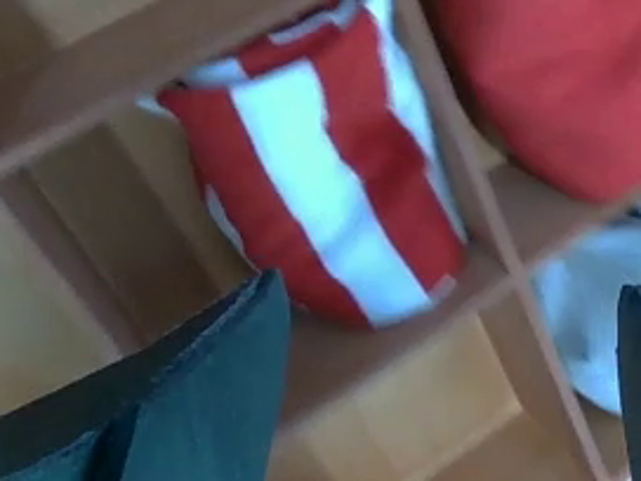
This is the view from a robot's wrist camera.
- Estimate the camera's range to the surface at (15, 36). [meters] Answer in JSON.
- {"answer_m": 0.205}
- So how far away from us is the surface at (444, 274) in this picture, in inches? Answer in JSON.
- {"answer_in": 8.6}
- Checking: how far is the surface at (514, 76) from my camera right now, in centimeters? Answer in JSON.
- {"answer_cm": 21.1}
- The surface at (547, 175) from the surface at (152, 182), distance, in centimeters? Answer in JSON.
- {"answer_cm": 9.6}
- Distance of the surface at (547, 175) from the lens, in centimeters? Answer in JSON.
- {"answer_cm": 22.9}
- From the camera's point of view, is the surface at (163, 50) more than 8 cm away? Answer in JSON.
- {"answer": true}
